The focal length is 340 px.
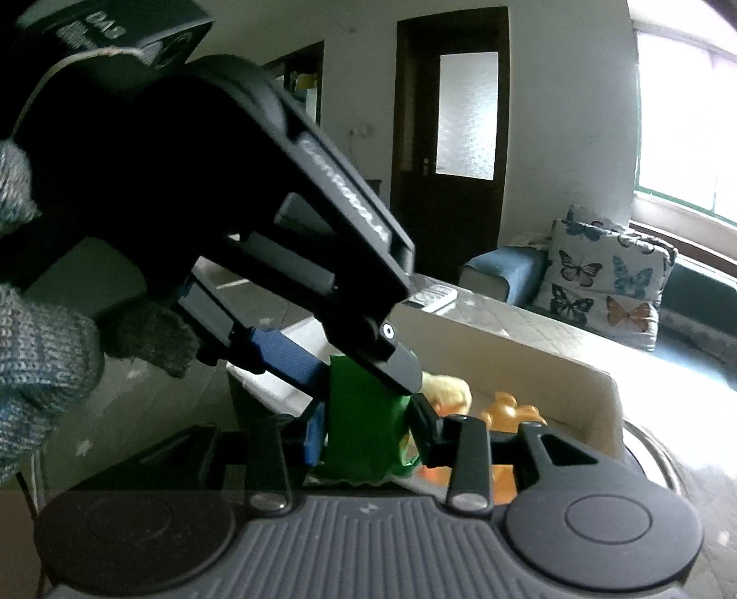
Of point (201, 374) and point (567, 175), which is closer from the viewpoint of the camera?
point (201, 374)

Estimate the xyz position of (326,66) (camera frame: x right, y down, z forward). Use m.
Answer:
(-0.365, -2.154, 2.340)

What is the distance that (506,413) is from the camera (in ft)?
0.617

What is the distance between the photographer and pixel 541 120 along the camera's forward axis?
151.7cm

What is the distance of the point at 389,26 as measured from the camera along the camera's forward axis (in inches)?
73.27

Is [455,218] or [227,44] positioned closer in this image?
[455,218]

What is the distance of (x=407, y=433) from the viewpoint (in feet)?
0.454

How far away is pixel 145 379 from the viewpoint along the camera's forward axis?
316mm

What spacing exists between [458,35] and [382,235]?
8.759ft

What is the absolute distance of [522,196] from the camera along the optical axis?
5.753ft

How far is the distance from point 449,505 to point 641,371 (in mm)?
482

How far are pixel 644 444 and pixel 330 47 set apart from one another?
3205 mm

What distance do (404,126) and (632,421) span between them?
238.6 cm

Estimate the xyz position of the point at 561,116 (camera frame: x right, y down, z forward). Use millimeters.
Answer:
(1064, -1118, 1433)

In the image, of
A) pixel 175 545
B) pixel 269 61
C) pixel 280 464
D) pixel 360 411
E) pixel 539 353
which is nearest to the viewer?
pixel 175 545

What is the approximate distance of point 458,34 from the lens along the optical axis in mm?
1753

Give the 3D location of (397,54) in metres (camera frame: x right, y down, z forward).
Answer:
(0.207, -1.896, 1.923)

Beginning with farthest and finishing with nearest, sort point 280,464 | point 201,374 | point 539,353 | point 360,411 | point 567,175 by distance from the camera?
point 567,175, point 201,374, point 539,353, point 360,411, point 280,464

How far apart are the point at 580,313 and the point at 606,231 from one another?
0.415 m

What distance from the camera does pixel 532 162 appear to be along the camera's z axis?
1645 millimetres

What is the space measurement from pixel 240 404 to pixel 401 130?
238.9cm

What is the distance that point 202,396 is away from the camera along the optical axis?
30.5 centimetres

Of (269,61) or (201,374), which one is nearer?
(201,374)
